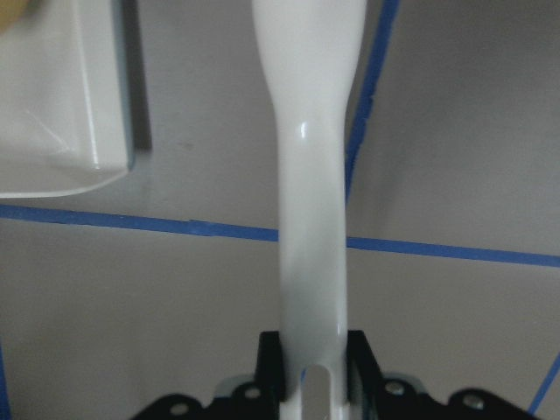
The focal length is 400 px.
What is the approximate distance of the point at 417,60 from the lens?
250 millimetres

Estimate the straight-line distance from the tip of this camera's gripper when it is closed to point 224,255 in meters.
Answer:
0.144

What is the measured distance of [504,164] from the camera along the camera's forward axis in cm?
28.5

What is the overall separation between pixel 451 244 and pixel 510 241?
0.157 ft

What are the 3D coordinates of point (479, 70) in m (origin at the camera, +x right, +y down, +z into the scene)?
(0.124, -0.087, 0.256)

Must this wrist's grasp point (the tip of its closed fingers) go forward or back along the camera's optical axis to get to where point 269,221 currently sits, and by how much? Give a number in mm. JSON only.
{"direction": "forward", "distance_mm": 124}

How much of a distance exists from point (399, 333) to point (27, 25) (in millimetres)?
334

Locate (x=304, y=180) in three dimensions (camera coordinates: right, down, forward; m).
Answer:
(0.007, -0.009, 0.143)

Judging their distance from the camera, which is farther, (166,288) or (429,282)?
(429,282)

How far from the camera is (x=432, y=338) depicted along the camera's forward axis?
344 millimetres

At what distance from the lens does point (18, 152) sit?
247 mm

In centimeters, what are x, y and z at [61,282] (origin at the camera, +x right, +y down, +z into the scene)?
(-15.8, 5.3, 28.6)

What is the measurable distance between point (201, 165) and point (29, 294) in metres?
0.158

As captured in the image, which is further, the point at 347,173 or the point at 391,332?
the point at 391,332

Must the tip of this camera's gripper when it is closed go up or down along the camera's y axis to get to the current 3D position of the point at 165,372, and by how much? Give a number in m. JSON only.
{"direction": "down", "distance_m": 0.074}

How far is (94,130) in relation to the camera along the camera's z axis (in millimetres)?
246

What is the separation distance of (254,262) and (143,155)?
0.107m

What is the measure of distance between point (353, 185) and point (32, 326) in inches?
10.08

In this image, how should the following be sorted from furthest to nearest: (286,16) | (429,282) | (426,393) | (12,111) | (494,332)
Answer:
(494,332) → (429,282) → (12,111) → (286,16) → (426,393)

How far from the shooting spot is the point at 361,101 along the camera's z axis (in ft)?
0.841

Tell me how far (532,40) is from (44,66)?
0.294 meters

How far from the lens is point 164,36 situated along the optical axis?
0.228 m

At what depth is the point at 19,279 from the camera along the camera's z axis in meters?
0.281

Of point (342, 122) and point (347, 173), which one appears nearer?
point (342, 122)

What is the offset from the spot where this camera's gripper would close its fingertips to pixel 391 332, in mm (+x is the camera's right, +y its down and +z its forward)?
(78, 45, 177)

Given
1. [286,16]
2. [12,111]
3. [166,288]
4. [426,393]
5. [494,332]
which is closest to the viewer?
[426,393]

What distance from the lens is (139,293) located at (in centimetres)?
29.6
